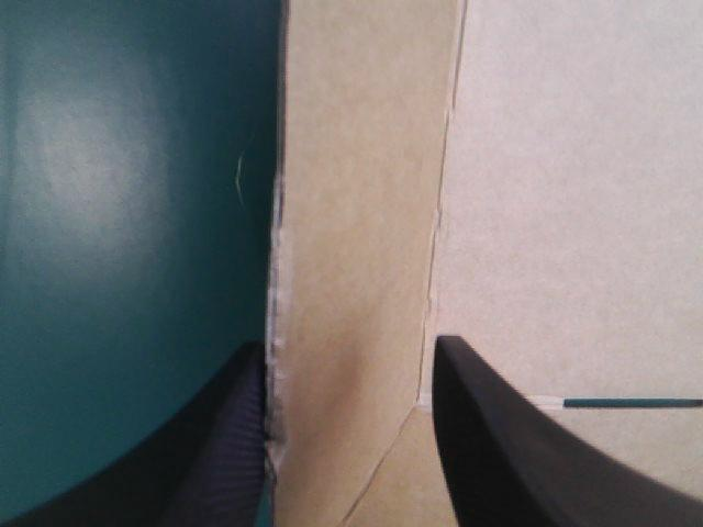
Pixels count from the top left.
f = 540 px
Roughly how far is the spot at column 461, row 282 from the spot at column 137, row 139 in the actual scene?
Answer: 12.7 centimetres.
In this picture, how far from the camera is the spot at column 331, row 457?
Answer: 14.1 centimetres.
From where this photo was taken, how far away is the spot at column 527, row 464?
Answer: 7.1 centimetres.
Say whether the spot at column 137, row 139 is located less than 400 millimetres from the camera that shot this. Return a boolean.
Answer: True
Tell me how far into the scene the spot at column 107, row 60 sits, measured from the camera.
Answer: 17.6 centimetres.
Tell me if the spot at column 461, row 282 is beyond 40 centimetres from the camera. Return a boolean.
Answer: False
